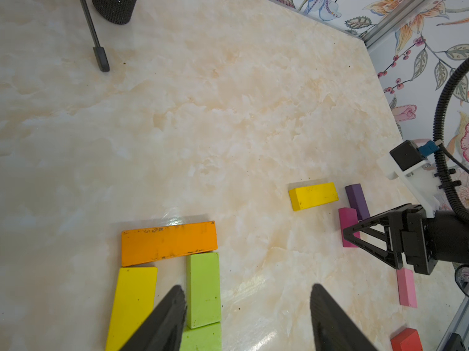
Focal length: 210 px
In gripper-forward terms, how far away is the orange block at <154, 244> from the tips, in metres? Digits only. 0.082
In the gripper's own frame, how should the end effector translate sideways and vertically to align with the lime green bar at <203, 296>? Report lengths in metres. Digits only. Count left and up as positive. [0.044, -0.094]
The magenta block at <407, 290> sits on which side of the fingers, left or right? right
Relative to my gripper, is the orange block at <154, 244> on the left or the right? left
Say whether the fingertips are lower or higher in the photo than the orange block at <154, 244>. lower
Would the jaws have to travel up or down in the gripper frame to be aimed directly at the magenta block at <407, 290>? down
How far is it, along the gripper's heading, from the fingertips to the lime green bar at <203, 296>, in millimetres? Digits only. 67
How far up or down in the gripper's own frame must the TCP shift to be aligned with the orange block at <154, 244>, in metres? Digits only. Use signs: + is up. -0.046
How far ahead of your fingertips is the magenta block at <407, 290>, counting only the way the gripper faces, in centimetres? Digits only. 18.5
